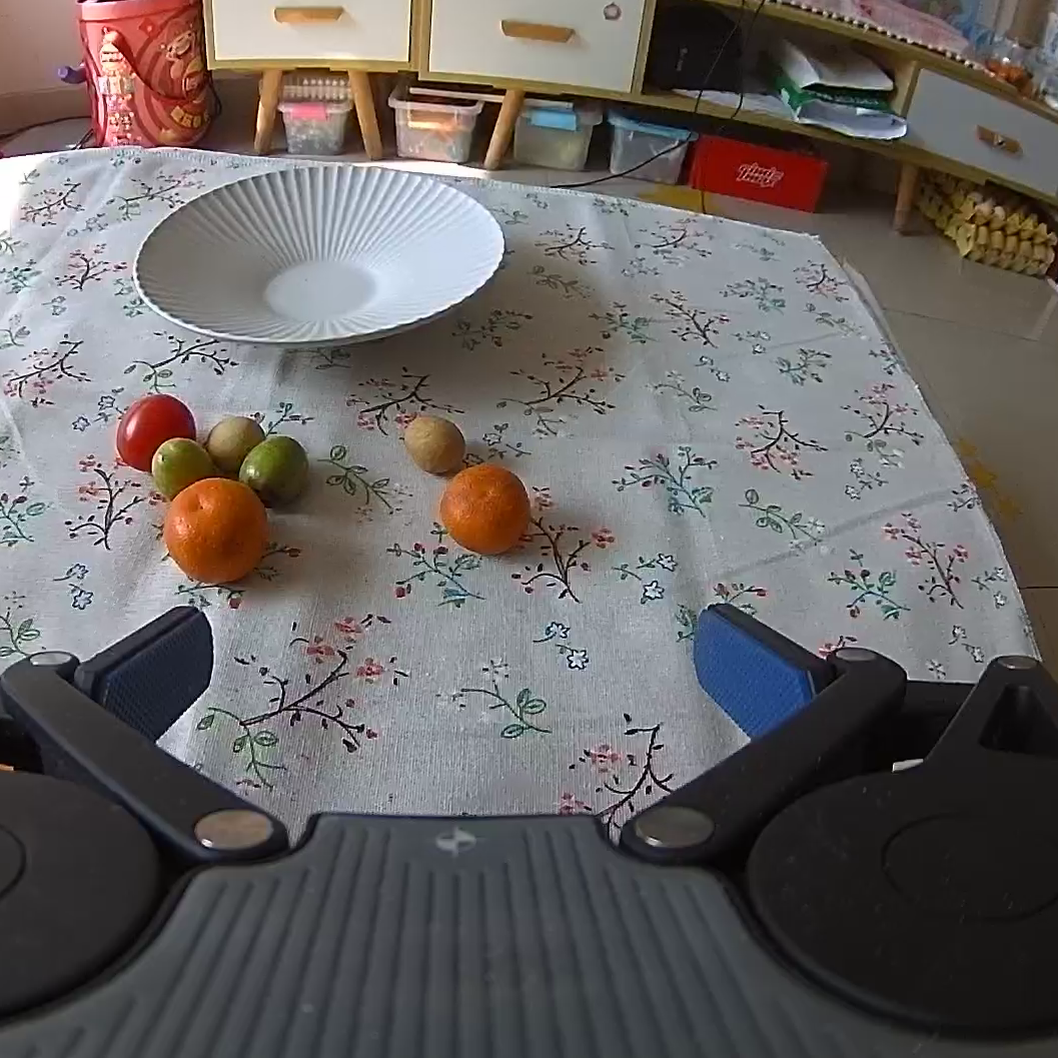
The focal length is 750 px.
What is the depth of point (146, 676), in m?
0.099
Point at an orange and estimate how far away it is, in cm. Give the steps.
Location: (483, 509)
Endpoints: (443, 494), (528, 523)
Size in the image = √((528 − 443)² + (523 − 494)²) = 90 px
Real size ≈ 3.6 cm
Depth = focal length × real size / size in the image = 750 × 3.6 / 90 = 30.0 cm
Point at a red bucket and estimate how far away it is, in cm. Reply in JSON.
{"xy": [144, 40], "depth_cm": 113.7}
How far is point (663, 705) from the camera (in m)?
0.256
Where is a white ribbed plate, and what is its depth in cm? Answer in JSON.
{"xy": [305, 252], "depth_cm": 45.0}
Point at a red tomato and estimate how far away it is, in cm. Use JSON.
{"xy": [155, 419], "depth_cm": 31.2}
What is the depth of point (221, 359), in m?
0.378
